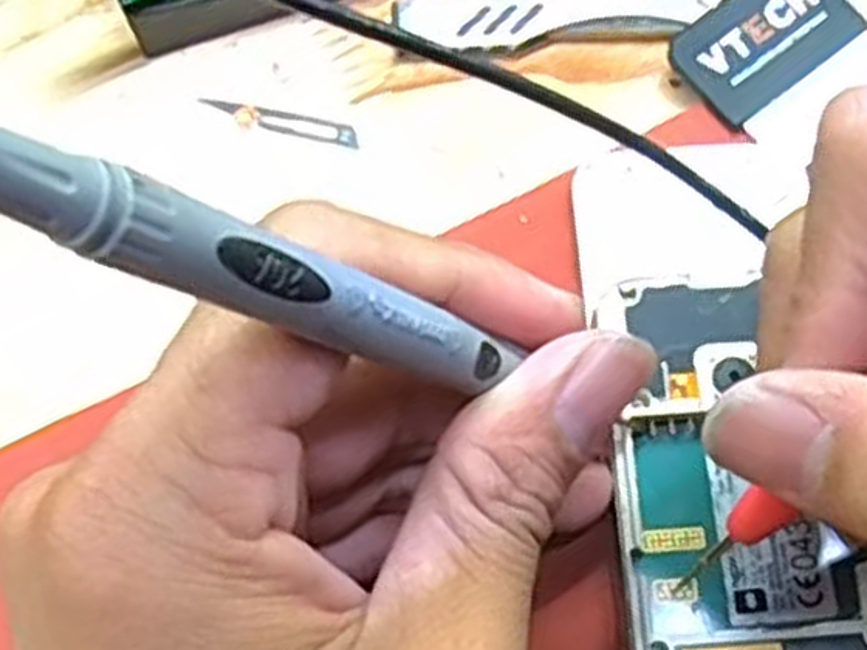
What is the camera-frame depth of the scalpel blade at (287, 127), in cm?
25.0
